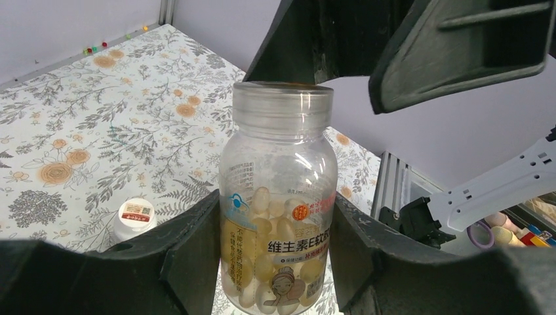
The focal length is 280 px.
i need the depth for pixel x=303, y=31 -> Roughly 16.1 cm.
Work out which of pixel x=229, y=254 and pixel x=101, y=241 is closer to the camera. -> Pixel x=229, y=254.
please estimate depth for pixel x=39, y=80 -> Roughly 51.4 cm.
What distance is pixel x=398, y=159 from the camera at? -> Roughly 82.2 cm.
